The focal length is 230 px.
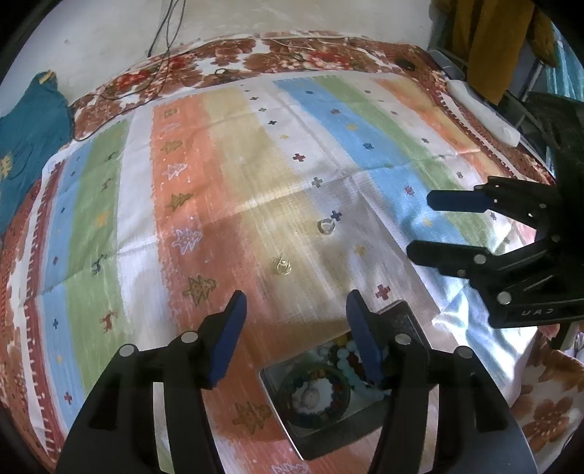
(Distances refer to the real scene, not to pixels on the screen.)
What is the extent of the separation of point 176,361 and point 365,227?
266 millimetres

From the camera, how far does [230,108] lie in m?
0.40

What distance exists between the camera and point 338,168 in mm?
330

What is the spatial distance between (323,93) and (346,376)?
1.896 feet

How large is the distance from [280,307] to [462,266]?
0.596ft

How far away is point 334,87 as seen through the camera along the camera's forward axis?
0.50 m

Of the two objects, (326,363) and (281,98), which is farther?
(281,98)

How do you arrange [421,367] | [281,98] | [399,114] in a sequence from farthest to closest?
1. [399,114]
2. [281,98]
3. [421,367]

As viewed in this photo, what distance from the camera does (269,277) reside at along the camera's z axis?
247 millimetres

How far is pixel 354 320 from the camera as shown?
10.1 centimetres

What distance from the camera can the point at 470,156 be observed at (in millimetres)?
432

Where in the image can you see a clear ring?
(324, 226)

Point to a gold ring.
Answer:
[282, 264]

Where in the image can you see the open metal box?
(278, 408)

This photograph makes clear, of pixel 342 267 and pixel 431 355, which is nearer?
pixel 431 355

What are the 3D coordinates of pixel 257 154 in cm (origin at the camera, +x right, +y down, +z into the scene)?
(-6.0, -13.6, 33.2)

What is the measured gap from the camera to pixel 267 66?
53.5 cm

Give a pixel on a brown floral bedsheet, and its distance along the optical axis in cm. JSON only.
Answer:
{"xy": [292, 54], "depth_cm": 56.5}

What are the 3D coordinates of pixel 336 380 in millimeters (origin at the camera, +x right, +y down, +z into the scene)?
(41, 140, 192)

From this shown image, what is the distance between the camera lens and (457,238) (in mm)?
294

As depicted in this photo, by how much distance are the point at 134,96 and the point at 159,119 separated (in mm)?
248
